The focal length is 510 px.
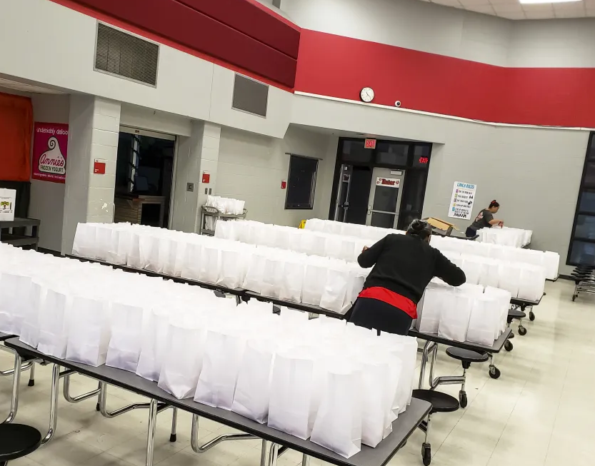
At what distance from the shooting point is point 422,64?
10.4m

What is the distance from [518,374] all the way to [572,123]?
291 inches

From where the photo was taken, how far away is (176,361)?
2.01 meters

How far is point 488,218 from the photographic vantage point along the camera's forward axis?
9.54 metres

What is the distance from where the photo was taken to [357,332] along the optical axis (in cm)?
226

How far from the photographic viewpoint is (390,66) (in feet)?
33.7

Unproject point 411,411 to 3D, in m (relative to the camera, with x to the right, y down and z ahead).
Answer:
(0.47, 0.74, 2.11)

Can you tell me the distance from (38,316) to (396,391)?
1.63 meters

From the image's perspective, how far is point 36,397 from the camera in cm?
321

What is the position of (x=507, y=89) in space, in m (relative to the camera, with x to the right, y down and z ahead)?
(4.46, -3.05, 10.74)

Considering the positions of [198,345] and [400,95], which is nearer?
[198,345]

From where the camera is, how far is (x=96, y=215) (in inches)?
256

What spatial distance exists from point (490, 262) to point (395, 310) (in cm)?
179

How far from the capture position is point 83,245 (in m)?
4.55

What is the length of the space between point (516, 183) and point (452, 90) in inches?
94.1

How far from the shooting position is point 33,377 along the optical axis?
3.42 metres

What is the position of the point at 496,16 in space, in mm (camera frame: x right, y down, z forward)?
(4140, -4510, 10495)

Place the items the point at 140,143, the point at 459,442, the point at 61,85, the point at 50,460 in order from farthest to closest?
the point at 140,143, the point at 61,85, the point at 459,442, the point at 50,460

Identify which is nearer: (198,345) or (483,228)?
(198,345)

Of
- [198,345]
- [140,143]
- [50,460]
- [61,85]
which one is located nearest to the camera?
[198,345]

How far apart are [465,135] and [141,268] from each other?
830 centimetres

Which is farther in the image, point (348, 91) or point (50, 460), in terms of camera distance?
point (348, 91)

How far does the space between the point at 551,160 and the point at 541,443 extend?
8441mm
